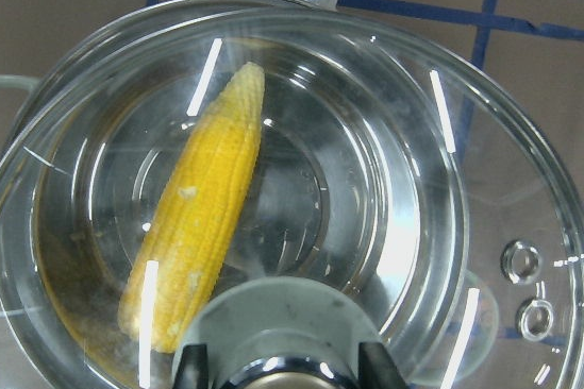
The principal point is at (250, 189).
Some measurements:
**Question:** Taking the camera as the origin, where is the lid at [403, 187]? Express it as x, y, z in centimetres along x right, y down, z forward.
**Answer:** 8.5, -0.1, 27.2

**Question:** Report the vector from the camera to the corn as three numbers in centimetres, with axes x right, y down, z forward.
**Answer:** -4.1, 4.3, 28.2

